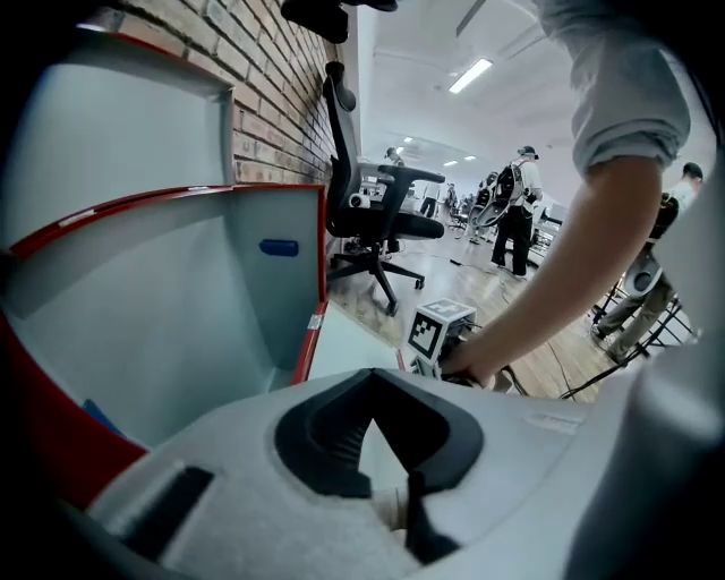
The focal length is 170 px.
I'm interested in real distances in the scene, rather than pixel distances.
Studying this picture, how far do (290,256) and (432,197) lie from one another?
5.270 m

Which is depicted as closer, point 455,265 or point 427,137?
point 455,265

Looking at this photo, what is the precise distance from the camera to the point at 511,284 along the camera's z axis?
1.428 m

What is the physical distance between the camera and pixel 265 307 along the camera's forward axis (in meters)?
0.360

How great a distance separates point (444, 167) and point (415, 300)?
483.9cm

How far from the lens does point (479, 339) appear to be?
189 mm

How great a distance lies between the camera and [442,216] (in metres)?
4.668

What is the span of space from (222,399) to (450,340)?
16.30 inches

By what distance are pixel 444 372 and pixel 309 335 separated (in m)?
0.207

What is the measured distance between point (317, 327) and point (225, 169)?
0.336m

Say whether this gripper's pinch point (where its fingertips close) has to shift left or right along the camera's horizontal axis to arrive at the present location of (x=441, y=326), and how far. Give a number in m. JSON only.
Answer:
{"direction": "right", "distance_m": 0.086}

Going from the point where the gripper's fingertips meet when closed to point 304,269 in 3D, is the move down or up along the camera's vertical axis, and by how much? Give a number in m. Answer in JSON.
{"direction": "up", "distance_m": 0.084}

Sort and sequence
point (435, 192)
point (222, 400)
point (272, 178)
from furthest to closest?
point (435, 192), point (272, 178), point (222, 400)

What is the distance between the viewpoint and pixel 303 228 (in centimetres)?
27.1

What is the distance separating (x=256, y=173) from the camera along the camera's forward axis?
1.146ft

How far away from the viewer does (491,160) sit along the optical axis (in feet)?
10.477

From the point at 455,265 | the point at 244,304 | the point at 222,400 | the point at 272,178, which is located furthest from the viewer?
the point at 455,265

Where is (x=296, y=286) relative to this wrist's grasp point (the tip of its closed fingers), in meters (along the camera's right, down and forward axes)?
(-0.148, -0.052, 0.218)

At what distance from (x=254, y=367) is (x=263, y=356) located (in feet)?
0.165

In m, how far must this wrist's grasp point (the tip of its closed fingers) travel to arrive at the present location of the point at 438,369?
0.142

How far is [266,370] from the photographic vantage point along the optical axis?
0.426 metres

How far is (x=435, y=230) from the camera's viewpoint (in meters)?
0.685

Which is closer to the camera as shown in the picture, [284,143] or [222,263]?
[222,263]

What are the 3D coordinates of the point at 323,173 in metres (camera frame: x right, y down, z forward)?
(-0.285, -0.747, 1.005)

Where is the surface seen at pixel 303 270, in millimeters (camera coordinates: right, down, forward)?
(-119, -29, 311)

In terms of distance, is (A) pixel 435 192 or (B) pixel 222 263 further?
(A) pixel 435 192

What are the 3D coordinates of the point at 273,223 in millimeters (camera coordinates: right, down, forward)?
(-163, -109, 270)
